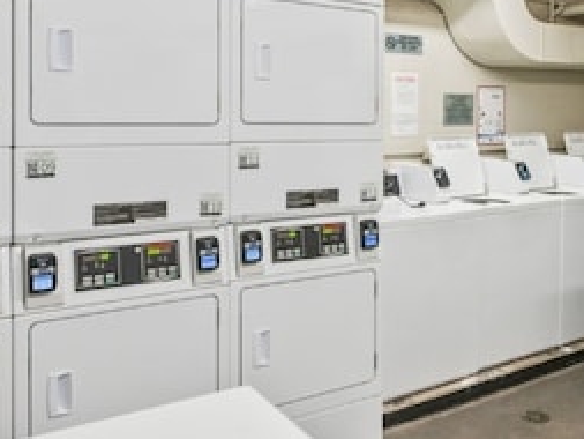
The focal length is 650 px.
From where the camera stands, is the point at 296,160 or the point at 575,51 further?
the point at 575,51

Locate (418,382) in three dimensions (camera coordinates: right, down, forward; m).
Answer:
(0.66, 0.81, 3.41)

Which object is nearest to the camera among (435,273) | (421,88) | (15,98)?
(15,98)

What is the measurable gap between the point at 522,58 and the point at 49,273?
10.6 ft

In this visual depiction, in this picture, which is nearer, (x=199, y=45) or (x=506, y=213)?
(x=199, y=45)

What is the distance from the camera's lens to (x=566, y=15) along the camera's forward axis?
4732mm

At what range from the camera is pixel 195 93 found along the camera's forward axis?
92.5 inches

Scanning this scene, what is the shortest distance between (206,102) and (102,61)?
370 millimetres

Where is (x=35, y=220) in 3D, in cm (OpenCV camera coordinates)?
(-76, -2, 217)

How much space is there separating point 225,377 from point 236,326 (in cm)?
18

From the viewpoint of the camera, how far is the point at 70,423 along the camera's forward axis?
7.58 ft

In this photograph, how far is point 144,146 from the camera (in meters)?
2.30

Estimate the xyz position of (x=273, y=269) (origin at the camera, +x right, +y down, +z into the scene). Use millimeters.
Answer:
(-54, 174, 2588)

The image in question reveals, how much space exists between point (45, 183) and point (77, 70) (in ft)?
1.20

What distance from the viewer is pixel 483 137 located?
14.6 ft

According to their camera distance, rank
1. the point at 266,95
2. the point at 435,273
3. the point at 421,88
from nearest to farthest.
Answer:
the point at 266,95 → the point at 435,273 → the point at 421,88

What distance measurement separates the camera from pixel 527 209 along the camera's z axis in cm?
357

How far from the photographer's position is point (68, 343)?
7.43ft

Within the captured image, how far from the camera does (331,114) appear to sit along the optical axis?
2.64 metres

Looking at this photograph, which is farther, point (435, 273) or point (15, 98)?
point (435, 273)

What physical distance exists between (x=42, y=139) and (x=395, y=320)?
185 centimetres

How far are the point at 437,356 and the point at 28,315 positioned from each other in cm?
203

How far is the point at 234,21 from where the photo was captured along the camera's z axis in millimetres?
2381
